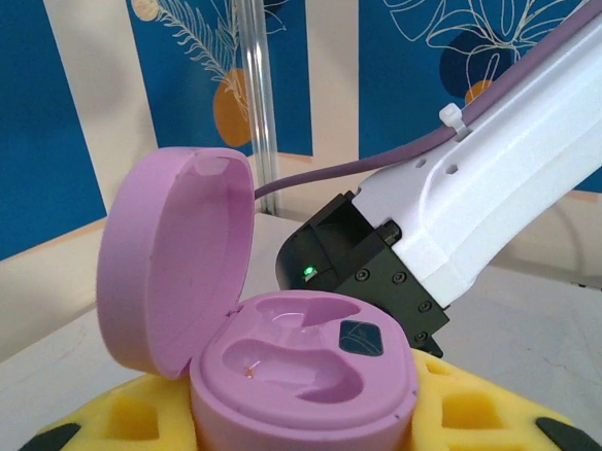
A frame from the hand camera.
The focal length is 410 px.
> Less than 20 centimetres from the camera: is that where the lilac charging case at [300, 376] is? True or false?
True
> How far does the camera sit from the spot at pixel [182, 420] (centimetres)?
The depth is 6.4 centimetres.
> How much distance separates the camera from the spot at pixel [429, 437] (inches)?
Depth: 2.3 inches.
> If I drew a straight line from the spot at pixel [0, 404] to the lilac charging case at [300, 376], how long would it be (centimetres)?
It comes to 57.6 centimetres.
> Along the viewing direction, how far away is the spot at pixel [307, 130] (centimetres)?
About 87.8 centimetres.
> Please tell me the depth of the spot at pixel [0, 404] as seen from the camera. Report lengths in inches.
18.9 inches from the camera.
